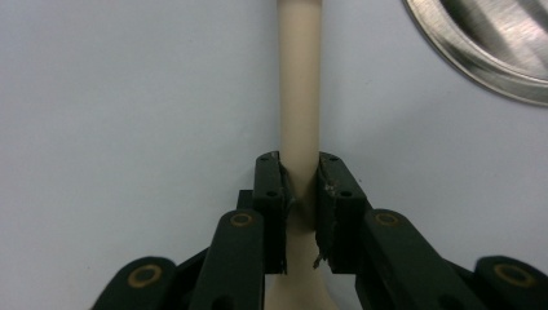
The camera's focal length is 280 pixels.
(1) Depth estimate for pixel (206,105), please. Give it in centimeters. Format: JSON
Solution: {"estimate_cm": 11}
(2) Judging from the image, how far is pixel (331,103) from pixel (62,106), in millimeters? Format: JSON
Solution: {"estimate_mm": 106}
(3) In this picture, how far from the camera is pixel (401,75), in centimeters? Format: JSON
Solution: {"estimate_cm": 11}
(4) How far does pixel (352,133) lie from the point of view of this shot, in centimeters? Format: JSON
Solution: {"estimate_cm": 11}
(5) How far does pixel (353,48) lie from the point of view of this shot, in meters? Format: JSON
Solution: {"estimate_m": 0.11}
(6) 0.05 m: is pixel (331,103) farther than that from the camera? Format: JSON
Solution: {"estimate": true}
